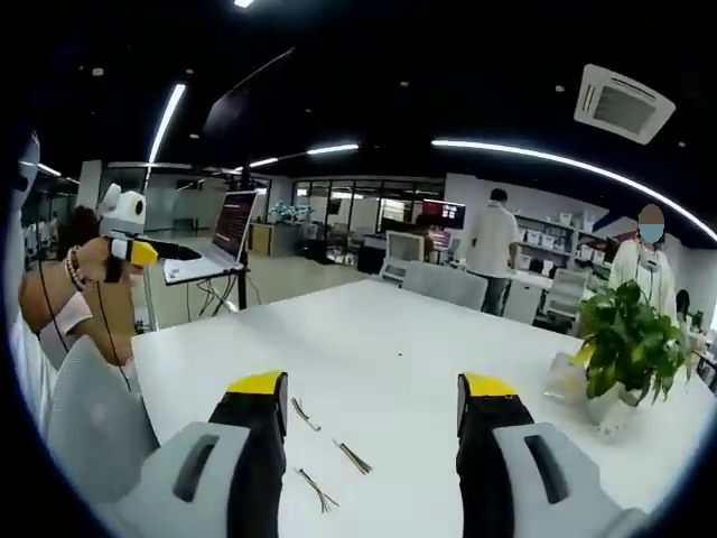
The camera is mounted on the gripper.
So is the monitor seen at (238, 225) further from the camera than 50 centimetres, would you say?
A) Yes
B) No
A)
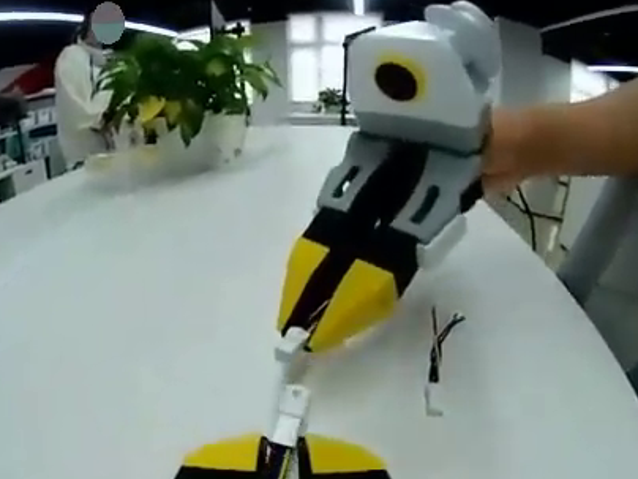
So is the spot at (71, 328) further from the camera than 30 centimetres, would you say?
A) Yes
B) No
B)
